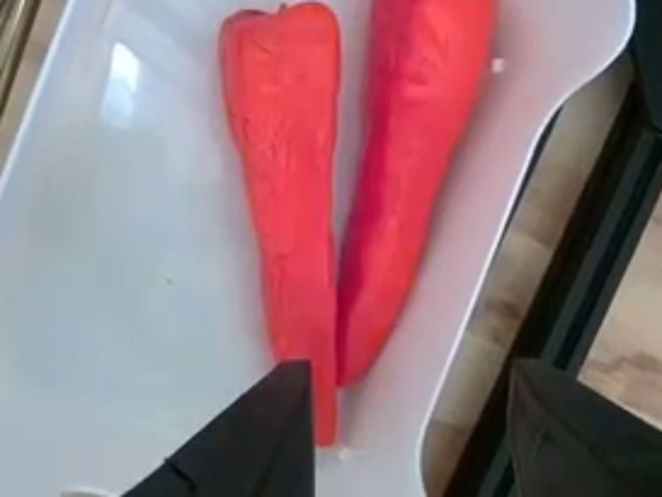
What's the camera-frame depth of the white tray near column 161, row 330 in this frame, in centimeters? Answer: approx. 26.7 cm
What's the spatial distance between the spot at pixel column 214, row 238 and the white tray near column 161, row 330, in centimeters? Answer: approx. 3.6 cm
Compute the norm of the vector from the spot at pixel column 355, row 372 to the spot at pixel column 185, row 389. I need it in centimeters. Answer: approx. 5.9 cm
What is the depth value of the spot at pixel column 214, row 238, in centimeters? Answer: approx. 26.9 cm
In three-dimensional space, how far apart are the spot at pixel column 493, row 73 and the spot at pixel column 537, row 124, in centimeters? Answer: approx. 3.2 cm
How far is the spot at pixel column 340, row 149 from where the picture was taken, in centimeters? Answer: approx. 27.5 cm
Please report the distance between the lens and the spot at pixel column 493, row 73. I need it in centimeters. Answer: approx. 26.7 cm
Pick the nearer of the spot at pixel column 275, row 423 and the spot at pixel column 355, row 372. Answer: the spot at pixel column 275, row 423
